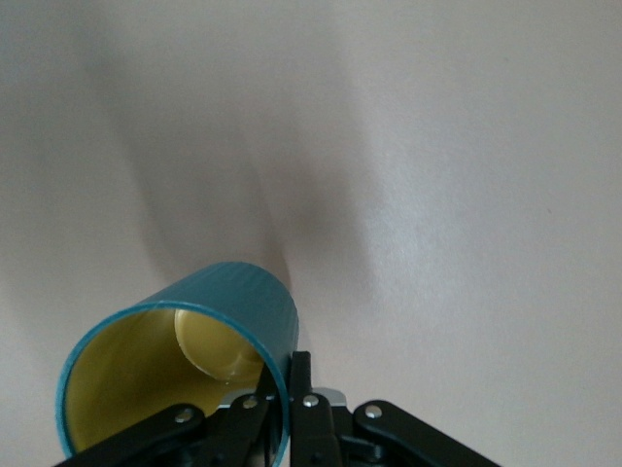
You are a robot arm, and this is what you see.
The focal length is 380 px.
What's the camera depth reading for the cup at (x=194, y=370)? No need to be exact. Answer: 20 cm
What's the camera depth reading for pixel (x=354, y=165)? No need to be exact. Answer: 23 cm
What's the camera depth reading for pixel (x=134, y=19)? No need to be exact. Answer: 22 cm
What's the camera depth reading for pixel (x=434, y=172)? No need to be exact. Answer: 23 cm
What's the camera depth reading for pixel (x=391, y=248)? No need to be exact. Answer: 24 cm
